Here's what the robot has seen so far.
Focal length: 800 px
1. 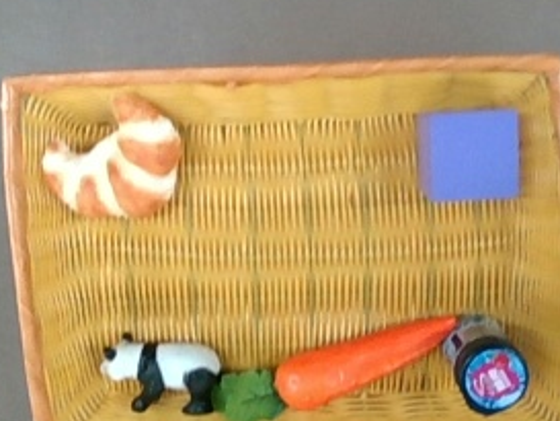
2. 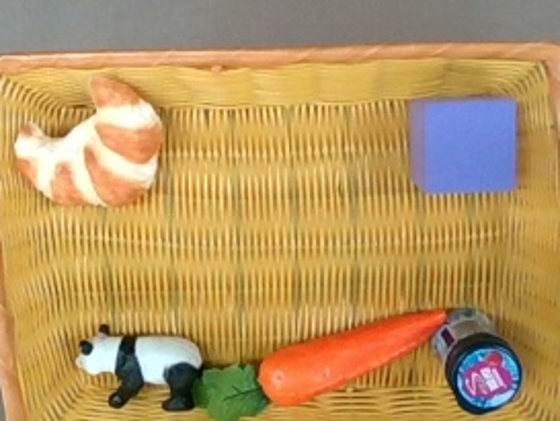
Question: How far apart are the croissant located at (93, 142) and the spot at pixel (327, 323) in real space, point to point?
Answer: 0.216 m

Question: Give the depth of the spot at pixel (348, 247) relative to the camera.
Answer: 0.593 m

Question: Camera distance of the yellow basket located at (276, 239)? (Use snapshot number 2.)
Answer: 0.594 m

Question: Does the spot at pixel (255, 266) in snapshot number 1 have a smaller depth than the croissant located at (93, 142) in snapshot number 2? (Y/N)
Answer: N

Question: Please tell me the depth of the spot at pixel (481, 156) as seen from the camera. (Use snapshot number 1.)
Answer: 0.542 m

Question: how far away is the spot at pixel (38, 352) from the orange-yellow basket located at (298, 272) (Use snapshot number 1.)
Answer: 0.200 m

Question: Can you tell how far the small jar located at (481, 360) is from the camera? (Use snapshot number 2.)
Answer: 0.516 m

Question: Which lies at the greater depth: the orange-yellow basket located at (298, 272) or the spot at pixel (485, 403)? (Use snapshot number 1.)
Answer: the orange-yellow basket located at (298, 272)

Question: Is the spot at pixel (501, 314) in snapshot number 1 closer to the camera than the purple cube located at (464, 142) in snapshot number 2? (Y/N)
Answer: N

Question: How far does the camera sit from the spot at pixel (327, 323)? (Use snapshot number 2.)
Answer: 0.601 m

